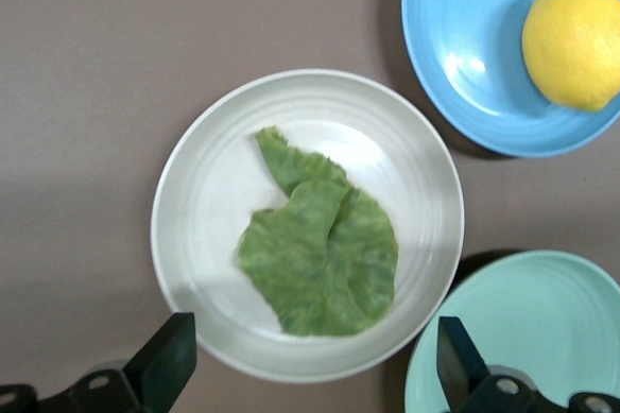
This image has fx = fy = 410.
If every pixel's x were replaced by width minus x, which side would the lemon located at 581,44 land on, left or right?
Left
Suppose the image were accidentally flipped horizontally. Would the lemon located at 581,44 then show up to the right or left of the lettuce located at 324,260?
Left
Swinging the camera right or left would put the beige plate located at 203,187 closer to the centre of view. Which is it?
Left
